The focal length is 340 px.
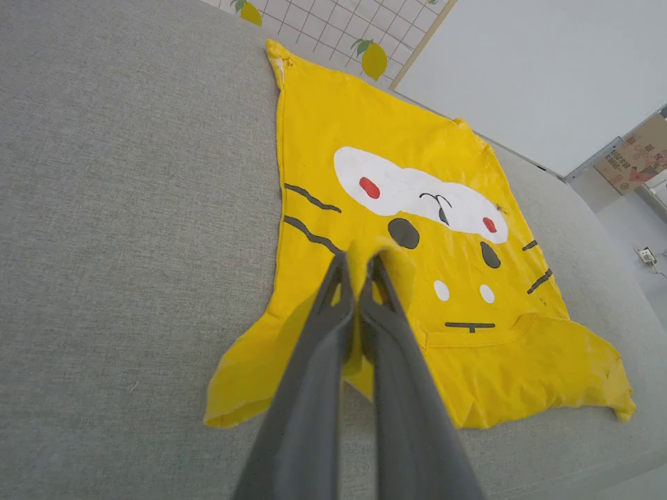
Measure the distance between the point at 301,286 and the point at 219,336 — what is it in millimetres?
57

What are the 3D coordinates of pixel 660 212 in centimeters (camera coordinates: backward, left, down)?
(-249.6, -257.3, -28.9)

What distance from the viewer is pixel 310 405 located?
0.06 m

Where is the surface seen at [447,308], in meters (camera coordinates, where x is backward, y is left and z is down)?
(-0.273, -0.092, 0.047)

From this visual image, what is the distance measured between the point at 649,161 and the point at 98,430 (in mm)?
3112

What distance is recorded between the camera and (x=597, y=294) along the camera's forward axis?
17.17 inches

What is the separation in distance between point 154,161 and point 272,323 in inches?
5.06

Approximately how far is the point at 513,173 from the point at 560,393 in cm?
36.2

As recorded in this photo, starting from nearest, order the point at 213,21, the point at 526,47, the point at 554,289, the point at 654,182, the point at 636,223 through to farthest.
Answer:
the point at 213,21 < the point at 554,289 < the point at 526,47 < the point at 636,223 < the point at 654,182

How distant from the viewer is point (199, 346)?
0.18 m

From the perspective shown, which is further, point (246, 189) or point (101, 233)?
point (246, 189)

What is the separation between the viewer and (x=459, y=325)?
10.67 inches

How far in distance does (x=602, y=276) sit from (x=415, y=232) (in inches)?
14.82

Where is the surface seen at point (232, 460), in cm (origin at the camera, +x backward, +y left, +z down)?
(-17.3, 5.1, 10.6)

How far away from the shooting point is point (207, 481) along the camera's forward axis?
0.544 ft

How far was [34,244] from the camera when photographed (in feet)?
0.54

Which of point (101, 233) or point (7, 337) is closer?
point (7, 337)

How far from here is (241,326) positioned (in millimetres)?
197

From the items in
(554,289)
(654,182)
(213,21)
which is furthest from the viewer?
(654,182)

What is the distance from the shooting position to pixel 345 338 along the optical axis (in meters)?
0.08

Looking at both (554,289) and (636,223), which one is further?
(636,223)

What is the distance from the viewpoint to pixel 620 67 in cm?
114.3

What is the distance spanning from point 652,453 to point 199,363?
521mm
